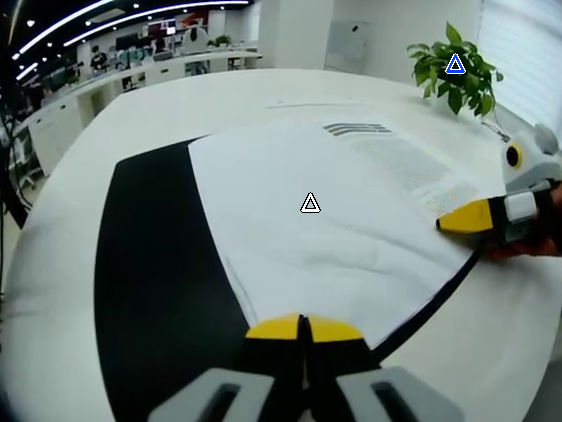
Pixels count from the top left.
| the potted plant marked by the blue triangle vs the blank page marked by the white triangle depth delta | 29.9 centimeters |
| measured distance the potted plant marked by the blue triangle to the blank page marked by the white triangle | 84.7 centimeters |
